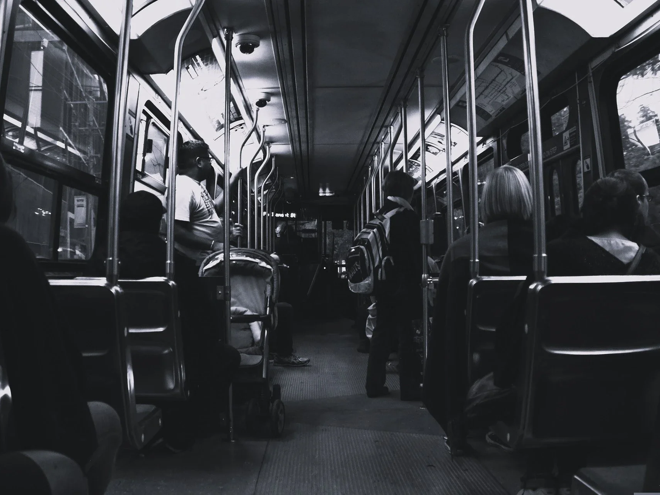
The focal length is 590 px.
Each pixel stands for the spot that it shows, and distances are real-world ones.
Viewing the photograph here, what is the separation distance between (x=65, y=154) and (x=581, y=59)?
10.1 ft

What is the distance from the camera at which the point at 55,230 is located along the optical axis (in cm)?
283

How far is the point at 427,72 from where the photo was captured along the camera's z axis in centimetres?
525

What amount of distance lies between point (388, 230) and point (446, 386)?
1886 mm

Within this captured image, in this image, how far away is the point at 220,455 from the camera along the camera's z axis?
9.65 ft

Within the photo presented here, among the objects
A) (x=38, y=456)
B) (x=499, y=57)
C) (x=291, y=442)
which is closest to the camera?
(x=38, y=456)

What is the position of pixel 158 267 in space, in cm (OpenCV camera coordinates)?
(-81, 9, 279)

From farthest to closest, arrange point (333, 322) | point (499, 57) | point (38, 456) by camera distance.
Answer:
point (333, 322) → point (499, 57) → point (38, 456)

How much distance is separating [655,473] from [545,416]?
76cm

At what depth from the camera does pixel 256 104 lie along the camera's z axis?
5.67m

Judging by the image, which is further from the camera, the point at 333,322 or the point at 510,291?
the point at 333,322

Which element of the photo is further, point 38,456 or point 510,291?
point 510,291

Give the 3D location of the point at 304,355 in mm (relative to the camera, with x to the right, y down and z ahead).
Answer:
(-277, 1161, 6303)

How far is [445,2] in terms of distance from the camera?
374 cm

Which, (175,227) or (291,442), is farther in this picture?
(175,227)

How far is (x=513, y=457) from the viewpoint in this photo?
9.60 feet

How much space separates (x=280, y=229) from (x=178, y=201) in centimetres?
856

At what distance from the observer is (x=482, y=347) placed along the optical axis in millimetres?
2416

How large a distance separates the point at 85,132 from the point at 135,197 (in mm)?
624

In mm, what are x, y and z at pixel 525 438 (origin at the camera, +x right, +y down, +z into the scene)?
(571, 558, 1718)

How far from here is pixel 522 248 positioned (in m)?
2.55

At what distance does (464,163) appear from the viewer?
256 inches

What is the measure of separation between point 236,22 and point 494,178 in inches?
92.4
